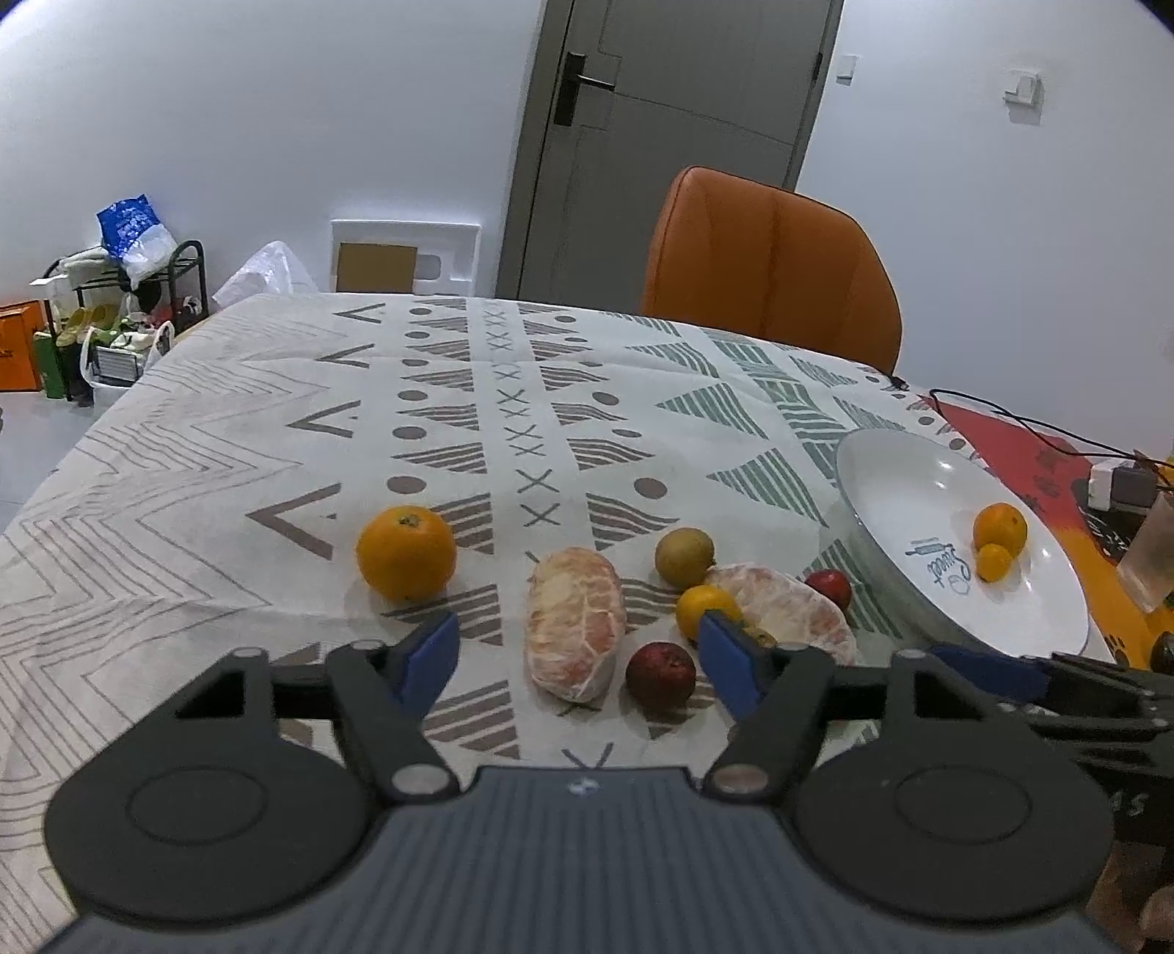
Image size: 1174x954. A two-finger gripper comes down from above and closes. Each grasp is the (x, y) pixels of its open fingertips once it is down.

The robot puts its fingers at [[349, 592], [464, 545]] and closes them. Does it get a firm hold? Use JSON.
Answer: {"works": true}

